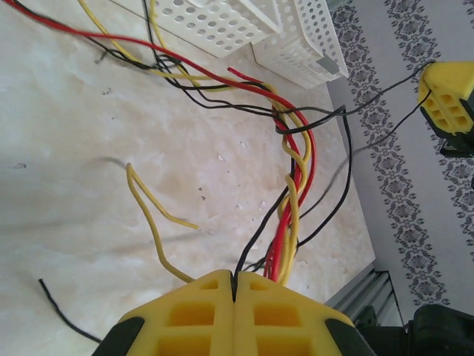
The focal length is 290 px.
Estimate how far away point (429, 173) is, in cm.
65.8
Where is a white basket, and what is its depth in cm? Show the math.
Position in the image: (218, 26)
Opposite edges: (164, 28), (281, 28)
Size in pixels = 281 − 164 = 117 px
True size ≈ 12.1 cm
Distance = focal length × true size ÷ size in pixels = 290 × 12.1 ÷ 117 = 30.0 cm
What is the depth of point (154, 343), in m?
0.056
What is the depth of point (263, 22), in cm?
28.3
